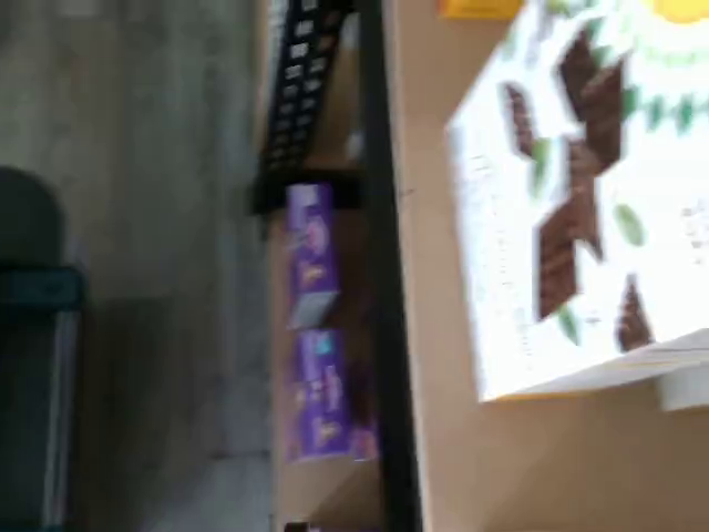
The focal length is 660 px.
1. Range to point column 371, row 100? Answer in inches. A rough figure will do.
The camera is 15 inches from point column 371, row 100.
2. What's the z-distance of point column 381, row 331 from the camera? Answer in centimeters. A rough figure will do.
It's 36 centimeters away.
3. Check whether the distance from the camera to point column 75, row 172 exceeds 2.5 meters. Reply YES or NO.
NO.
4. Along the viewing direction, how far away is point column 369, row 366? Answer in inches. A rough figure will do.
About 35 inches.
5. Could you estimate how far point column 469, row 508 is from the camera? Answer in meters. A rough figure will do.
Close to 0.29 meters.
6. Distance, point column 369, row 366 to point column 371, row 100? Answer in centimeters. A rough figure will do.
Roughly 54 centimeters.
